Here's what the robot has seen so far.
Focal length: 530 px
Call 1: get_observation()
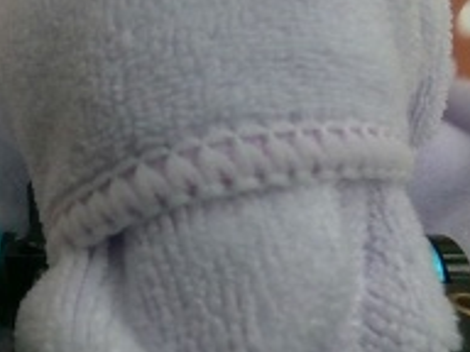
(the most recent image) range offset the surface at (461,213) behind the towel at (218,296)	6 centimeters
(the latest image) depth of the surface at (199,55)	6 centimeters
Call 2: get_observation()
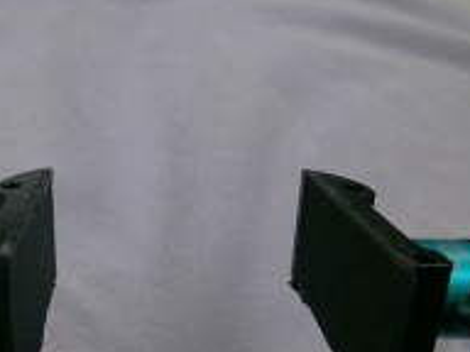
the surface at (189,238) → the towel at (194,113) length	7 centimeters
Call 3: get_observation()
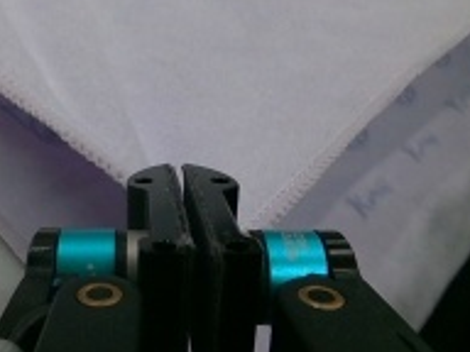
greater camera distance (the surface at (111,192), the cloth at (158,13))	the cloth at (158,13)
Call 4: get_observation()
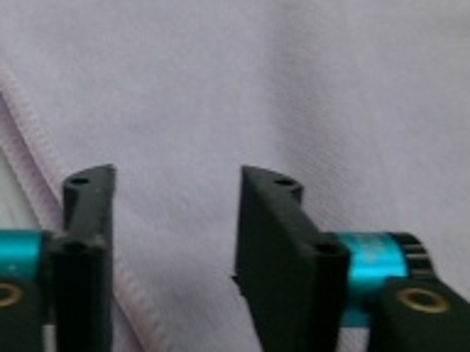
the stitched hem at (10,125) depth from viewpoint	14 centimeters
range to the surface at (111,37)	18 centimeters
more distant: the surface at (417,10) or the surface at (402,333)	the surface at (417,10)
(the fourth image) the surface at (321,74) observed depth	19 centimeters
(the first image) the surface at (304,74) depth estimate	6 centimeters
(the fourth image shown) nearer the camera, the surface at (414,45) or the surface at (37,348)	the surface at (37,348)
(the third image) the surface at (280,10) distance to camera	26 centimeters
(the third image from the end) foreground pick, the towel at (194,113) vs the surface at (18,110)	the surface at (18,110)
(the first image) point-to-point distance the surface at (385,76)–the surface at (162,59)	3 centimeters
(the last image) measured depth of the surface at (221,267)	14 centimeters
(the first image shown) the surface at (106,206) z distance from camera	6 centimeters
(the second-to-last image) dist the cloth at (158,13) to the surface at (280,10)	6 centimeters
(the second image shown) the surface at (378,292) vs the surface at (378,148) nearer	the surface at (378,292)
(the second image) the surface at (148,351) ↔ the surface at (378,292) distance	8 centimeters
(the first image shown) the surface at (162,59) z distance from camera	6 centimeters
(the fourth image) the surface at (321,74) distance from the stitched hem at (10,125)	11 centimeters
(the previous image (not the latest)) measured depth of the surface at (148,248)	8 centimeters
